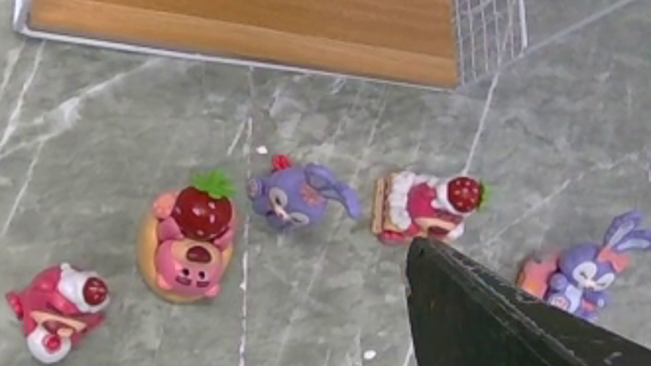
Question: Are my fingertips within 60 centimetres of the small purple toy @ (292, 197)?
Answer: yes

